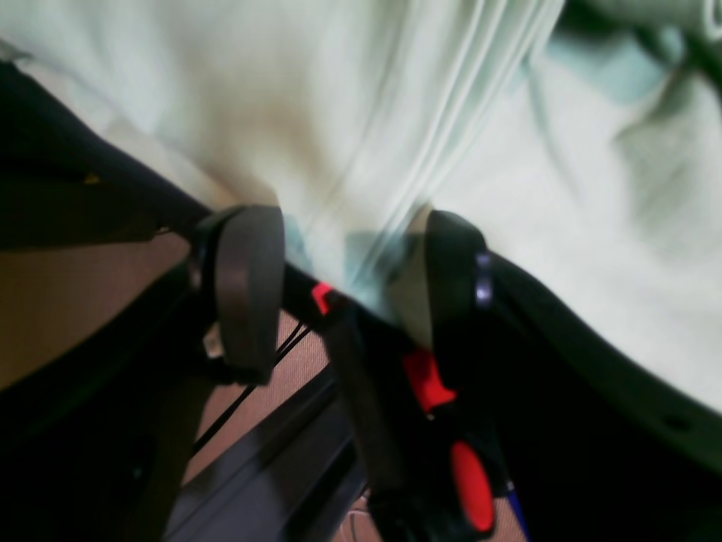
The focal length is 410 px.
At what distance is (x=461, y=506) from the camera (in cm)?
10.9

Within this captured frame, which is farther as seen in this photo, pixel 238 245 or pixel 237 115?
pixel 237 115

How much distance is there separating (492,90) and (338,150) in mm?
41

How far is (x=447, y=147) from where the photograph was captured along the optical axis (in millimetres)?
104

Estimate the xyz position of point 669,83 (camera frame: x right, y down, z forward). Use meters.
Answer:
(0.077, -0.047, 0.104)

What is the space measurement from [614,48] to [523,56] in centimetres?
2.6

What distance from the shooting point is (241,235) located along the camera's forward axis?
0.085 metres

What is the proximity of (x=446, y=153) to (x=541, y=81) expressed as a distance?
0.027 metres

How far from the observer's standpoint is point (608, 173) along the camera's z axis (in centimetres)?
10.2

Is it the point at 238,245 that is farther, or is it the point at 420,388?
the point at 420,388

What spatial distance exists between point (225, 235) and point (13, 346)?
1524mm

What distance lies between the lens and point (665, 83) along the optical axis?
0.104 meters

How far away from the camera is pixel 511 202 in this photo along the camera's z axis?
107 mm

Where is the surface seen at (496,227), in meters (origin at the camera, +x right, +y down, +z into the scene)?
(0.035, -0.011, 0.107)

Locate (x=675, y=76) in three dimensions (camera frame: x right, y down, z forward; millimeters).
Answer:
(77, -48, 103)

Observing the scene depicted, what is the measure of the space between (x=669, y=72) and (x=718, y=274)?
5.2 cm

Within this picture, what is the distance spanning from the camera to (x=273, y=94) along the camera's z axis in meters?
0.115

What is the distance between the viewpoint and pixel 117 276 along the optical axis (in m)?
1.111

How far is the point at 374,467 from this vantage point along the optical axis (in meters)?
0.110
